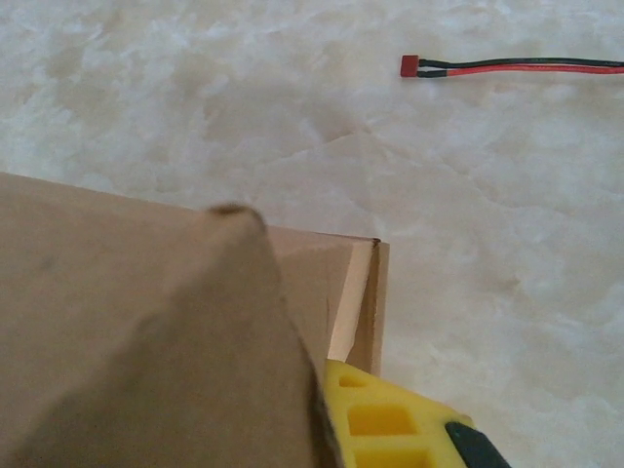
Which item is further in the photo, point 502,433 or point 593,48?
point 593,48

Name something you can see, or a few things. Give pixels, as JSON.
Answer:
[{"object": "cardboard", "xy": [146, 331]}]

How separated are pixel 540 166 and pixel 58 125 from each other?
0.36 meters

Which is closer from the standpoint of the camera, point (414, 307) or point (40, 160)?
point (414, 307)

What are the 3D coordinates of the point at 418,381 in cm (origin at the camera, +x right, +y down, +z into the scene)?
(5.6, 7.5, 20.0)

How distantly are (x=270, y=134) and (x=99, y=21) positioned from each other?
0.719ft

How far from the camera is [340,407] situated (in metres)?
0.07

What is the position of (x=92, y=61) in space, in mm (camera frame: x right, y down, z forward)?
(-191, -153, 330)

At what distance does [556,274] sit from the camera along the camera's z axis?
0.20 m

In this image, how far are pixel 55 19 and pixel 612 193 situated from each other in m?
0.47

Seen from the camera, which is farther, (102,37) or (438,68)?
(102,37)

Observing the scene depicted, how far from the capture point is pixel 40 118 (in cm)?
31.9

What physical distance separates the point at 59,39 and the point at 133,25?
75mm

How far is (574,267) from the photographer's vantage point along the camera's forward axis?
0.20 metres

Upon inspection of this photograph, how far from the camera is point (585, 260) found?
20.4 centimetres

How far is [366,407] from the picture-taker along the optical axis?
7.1 centimetres

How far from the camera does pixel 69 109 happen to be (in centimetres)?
31.6

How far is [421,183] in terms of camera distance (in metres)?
0.24
